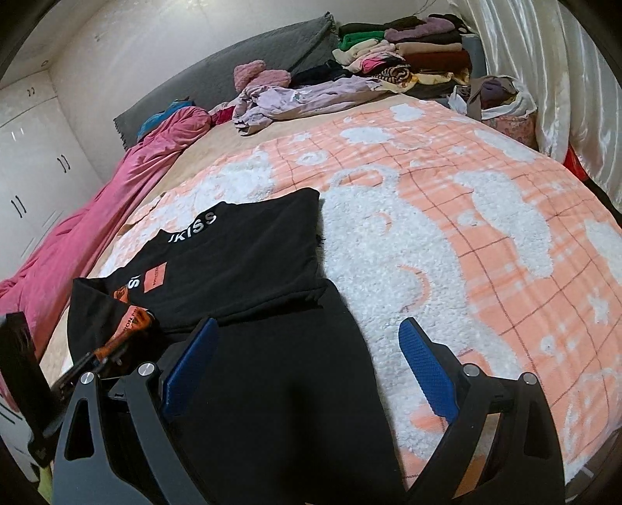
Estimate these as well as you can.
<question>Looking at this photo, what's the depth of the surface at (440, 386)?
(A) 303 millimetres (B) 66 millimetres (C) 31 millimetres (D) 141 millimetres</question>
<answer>(B) 66 millimetres</answer>
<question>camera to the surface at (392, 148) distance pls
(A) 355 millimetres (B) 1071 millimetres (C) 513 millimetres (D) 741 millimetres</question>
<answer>(A) 355 millimetres</answer>
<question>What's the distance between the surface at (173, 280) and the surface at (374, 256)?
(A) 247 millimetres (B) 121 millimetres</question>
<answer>(A) 247 millimetres</answer>
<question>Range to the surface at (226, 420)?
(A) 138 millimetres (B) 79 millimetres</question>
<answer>(A) 138 millimetres</answer>
